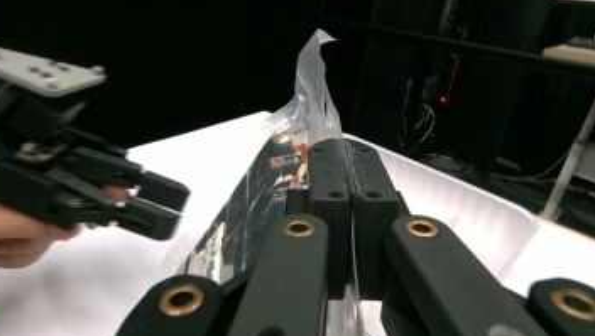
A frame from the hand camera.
Of the two, the point at x=152, y=298 and the point at x=210, y=213, the farther is the point at x=210, y=213.
Along the camera's viewing axis, the point at x=276, y=85 is 1673 mm out.
By my estimate, the point at x=32, y=21 is 1010 mm from the camera.
The range from the camera to the point at x=54, y=34 is 1053 mm.
The point at x=570, y=238 appears at a camera distance of 415 mm.
A straight line from the point at x=152, y=298 to the point at x=210, y=213 would be 390 mm long.
Relative to the camera, the point at x=102, y=127 sits at a depth of 1228 mm.
